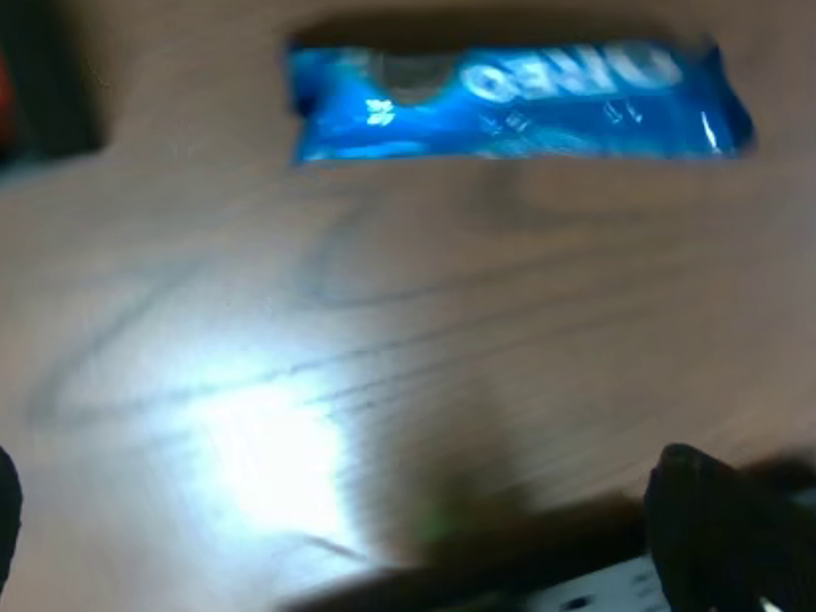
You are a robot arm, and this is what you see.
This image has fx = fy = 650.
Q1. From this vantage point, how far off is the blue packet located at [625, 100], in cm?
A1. 24.8cm

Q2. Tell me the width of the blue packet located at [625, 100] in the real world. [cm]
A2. 4.3cm

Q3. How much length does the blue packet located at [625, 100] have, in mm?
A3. 176mm

